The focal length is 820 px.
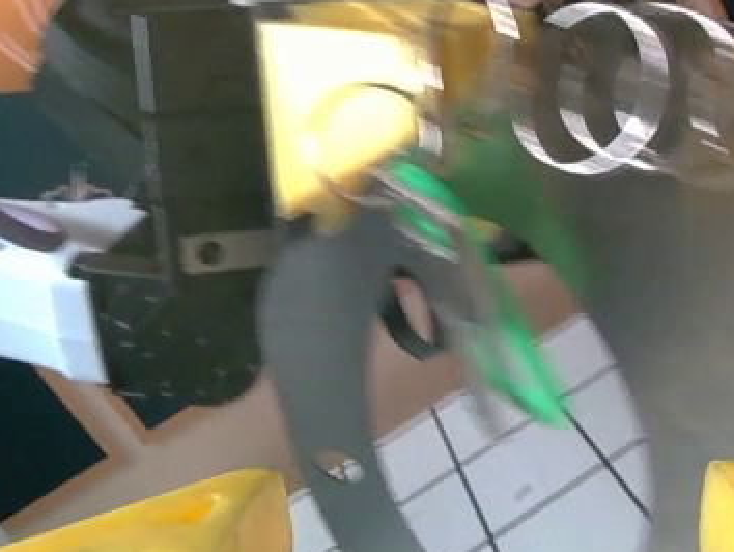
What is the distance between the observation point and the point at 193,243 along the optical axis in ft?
0.660

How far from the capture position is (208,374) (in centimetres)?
30.3

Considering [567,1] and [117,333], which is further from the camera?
[567,1]

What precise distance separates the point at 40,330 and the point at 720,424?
264 millimetres

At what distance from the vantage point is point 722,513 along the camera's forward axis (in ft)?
0.273

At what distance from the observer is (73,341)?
0.316 metres

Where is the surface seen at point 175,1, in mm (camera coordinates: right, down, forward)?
(-61, -88, 264)

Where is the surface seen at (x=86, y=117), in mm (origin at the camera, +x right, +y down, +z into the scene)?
(-91, -52, 278)

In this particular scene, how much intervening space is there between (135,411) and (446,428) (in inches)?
11.63

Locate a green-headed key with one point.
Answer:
(509,322)

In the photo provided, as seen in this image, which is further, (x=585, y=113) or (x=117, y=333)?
(x=117, y=333)

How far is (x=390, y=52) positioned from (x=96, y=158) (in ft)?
0.626

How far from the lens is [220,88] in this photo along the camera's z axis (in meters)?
0.192

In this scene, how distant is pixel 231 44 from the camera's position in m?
0.191

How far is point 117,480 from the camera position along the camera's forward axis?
83.9 cm

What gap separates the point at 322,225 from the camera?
0.148 metres

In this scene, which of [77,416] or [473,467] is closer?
[473,467]

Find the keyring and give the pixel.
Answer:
(312, 405)

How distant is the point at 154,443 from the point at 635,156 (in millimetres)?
786
